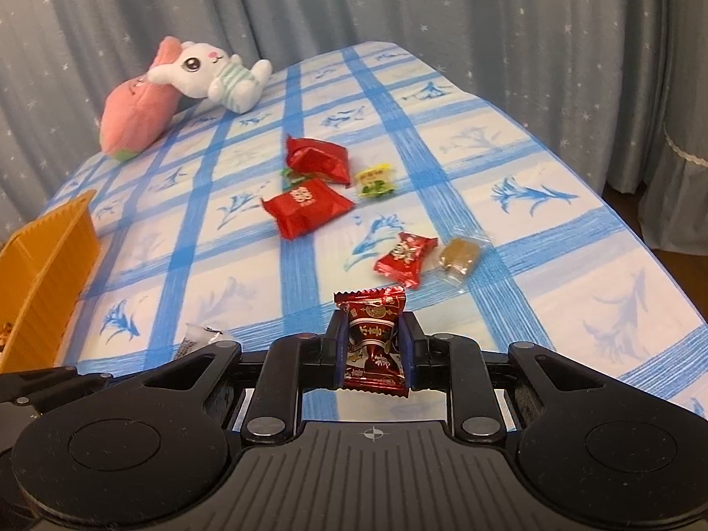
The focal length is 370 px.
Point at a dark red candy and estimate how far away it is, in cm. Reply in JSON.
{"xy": [374, 335], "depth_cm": 13.5}
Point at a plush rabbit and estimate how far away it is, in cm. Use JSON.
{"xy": [202, 77], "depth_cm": 48.1}
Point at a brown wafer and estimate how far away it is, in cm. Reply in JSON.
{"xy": [460, 259], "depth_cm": 21.5}
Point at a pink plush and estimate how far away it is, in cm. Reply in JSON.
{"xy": [133, 119], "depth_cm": 49.7}
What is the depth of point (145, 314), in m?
0.26
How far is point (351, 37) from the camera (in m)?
0.76
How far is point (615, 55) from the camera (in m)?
0.78
